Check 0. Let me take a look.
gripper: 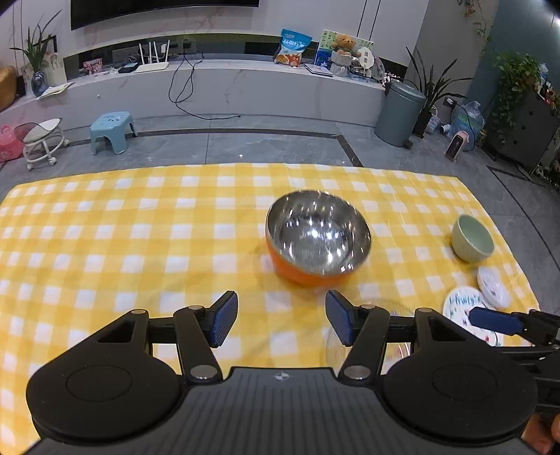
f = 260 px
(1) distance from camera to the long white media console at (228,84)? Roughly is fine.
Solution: roughly 132cm
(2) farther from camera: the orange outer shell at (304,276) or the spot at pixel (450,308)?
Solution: the spot at pixel (450,308)
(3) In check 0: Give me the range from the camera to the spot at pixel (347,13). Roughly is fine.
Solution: roughly 122cm
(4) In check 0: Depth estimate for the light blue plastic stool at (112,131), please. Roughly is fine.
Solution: roughly 101cm
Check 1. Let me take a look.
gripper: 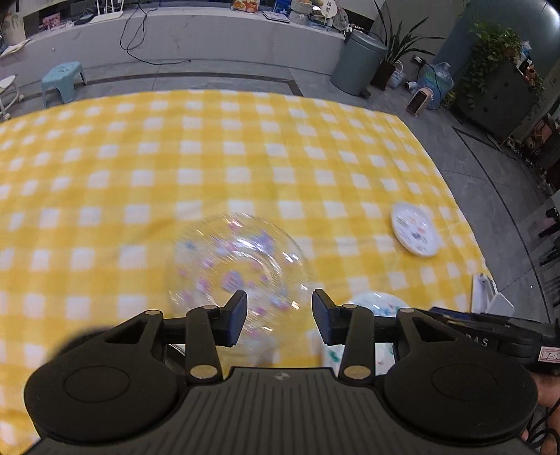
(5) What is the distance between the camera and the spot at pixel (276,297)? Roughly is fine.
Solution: roughly 27cm
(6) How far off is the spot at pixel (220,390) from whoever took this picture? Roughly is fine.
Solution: roughly 5cm
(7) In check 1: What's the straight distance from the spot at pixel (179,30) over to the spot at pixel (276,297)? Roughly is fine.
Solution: roughly 155cm
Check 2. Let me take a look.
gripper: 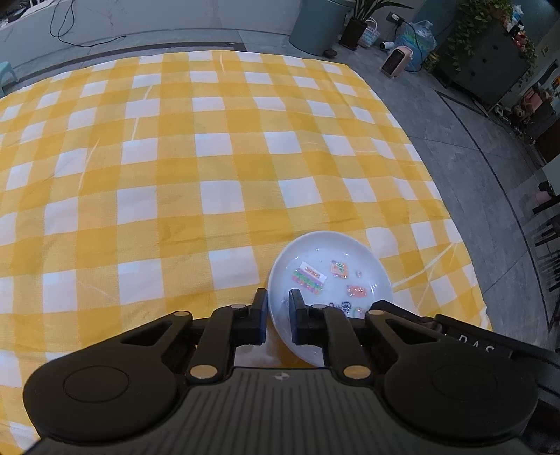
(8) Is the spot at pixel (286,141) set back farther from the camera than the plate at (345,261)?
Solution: yes
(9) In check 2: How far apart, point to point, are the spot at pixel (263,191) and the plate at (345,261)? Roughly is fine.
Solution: roughly 8cm
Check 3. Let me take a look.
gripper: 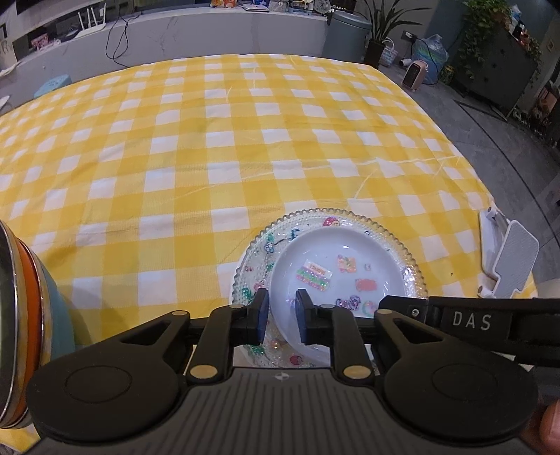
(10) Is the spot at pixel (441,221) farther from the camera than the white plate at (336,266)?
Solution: yes
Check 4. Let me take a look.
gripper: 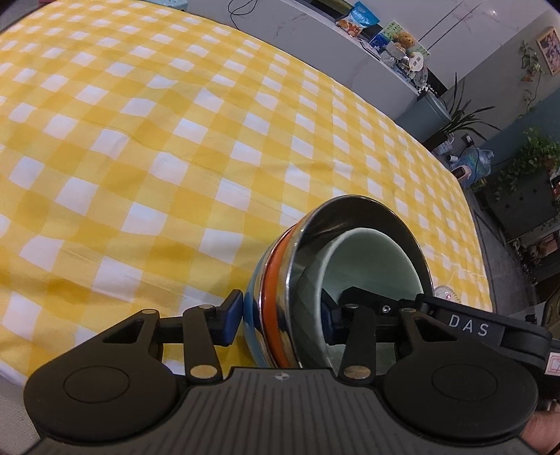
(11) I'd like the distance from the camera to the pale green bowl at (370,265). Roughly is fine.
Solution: roughly 17cm
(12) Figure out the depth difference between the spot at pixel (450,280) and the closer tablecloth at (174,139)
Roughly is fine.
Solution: roughly 16cm
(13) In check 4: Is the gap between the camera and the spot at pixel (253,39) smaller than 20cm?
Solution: no
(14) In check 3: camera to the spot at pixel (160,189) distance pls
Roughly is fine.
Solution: roughly 22cm
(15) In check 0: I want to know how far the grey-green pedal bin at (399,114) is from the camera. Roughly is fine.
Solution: roughly 141cm
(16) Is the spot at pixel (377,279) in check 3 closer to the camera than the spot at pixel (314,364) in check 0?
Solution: yes
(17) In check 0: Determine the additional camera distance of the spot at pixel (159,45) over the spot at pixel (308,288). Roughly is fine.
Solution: roughly 85cm
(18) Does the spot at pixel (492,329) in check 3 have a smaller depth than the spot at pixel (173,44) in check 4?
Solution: yes
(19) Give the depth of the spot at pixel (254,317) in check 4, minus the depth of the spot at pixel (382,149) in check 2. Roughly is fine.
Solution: -16cm
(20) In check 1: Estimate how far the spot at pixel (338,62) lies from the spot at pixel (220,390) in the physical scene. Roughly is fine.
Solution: roughly 181cm
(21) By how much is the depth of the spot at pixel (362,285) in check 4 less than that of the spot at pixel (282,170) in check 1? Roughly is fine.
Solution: 19cm
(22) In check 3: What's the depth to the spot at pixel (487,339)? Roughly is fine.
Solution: roughly 7cm
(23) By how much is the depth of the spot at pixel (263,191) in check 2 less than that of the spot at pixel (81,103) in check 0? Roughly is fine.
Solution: 93cm
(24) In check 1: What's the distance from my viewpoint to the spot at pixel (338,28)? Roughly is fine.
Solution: roughly 133cm
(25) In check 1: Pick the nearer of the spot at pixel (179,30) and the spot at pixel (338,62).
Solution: the spot at pixel (179,30)
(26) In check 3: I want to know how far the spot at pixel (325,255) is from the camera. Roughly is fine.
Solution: roughly 18cm
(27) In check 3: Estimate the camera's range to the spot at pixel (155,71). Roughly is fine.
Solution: roughly 35cm
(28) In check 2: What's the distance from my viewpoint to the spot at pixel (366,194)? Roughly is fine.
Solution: roughly 24cm
